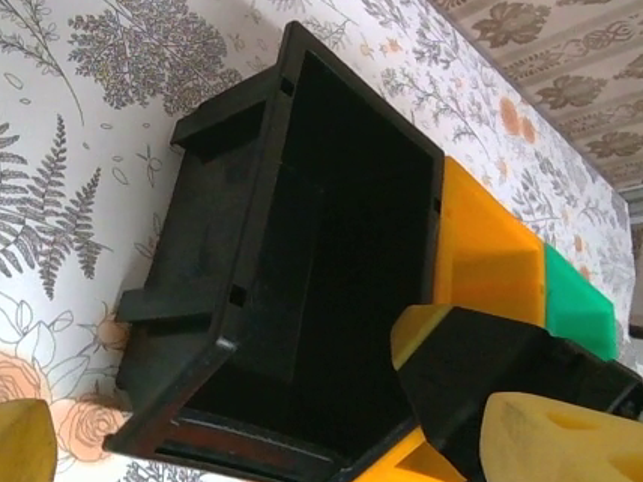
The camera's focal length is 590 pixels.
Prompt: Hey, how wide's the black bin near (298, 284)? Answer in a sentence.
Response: It's about 12.6cm across.

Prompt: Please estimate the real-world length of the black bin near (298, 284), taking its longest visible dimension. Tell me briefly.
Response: 18.4cm or so.

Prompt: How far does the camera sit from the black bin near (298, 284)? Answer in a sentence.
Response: I'd estimate 31.6cm.

